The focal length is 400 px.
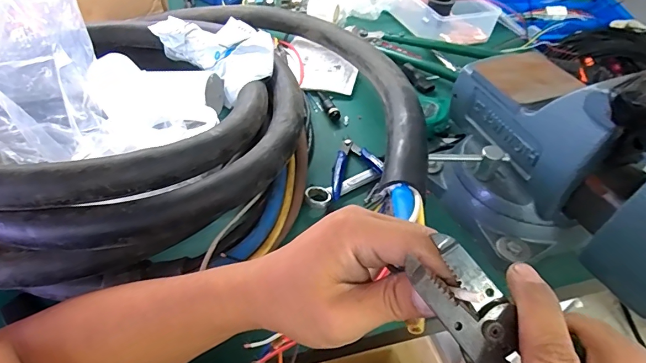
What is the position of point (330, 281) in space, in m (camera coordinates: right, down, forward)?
(0.002, 0.052, 0.213)

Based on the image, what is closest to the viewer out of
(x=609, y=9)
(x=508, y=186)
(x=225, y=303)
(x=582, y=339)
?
(x=582, y=339)

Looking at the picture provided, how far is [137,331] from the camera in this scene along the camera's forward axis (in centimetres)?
25.6

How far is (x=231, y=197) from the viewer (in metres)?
0.37

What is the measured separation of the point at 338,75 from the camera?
65.9 centimetres

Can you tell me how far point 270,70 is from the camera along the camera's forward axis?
0.54 meters

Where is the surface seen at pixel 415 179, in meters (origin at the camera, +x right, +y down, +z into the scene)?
(0.078, -0.002, 0.367)

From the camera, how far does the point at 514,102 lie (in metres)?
0.41

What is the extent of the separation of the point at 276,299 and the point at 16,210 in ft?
0.84

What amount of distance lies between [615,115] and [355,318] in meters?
0.23

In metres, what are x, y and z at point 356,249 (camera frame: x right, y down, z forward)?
(0.016, 0.035, 0.211)

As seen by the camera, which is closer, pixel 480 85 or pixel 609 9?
pixel 480 85

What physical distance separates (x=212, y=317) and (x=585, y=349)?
19.3 cm

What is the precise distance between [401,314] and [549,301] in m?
0.06

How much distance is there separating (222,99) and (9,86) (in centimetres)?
27.0

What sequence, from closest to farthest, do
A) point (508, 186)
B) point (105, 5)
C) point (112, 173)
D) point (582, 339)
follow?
point (582, 339) < point (112, 173) < point (508, 186) < point (105, 5)

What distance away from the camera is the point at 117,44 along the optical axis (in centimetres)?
60.0

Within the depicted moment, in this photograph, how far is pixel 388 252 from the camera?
207 mm

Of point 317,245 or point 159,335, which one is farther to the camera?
point 159,335

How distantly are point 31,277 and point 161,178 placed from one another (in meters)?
0.15

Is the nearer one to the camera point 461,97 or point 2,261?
point 2,261

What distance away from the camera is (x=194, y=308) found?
0.25 m

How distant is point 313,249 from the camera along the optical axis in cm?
21.9
